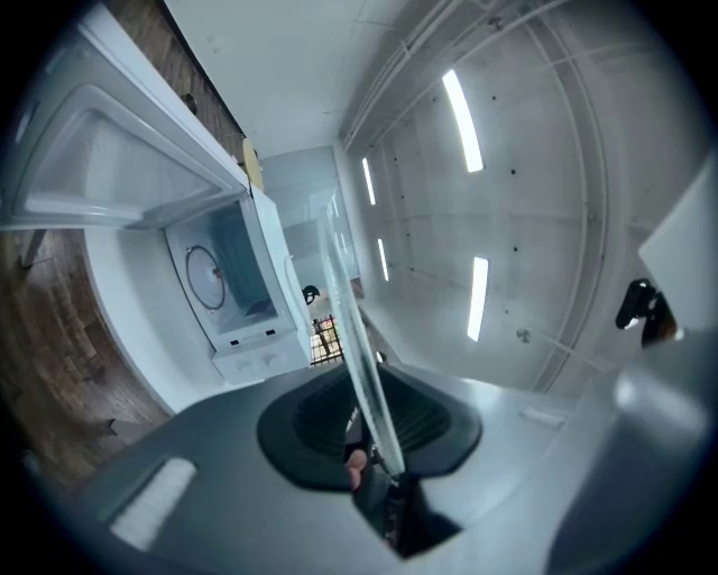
[INFO] distance camera to point (x=302, y=155): 3.81 meters
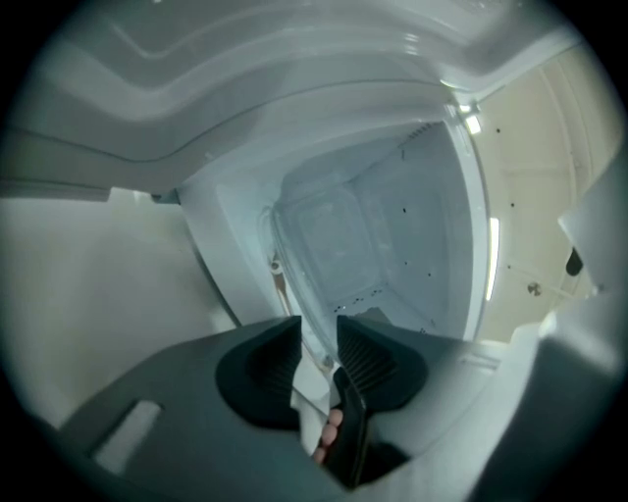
[INFO] distance camera to point (x=344, y=268): 0.35 meters
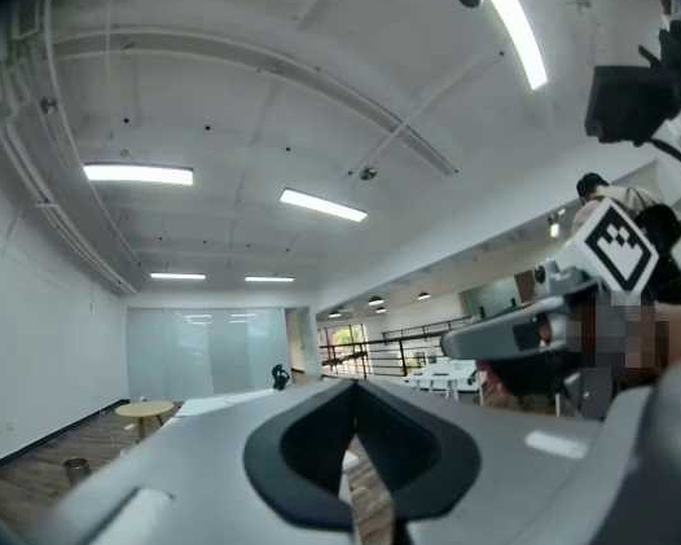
[INFO] distance camera to point (x=188, y=224): 3.11 meters
